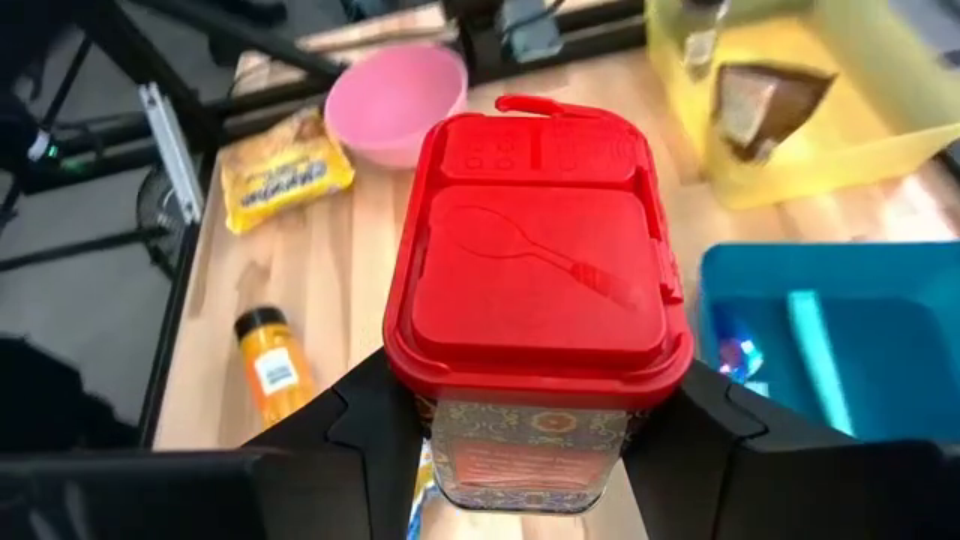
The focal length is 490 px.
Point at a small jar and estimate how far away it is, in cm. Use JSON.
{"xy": [275, 360], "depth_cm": 40.2}
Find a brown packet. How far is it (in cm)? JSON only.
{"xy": [768, 96], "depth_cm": 37.5}
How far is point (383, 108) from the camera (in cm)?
54.4
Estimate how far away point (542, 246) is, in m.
0.080
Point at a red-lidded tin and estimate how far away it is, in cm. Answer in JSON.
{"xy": [537, 338], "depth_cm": 7.1}
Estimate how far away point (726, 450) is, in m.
0.064
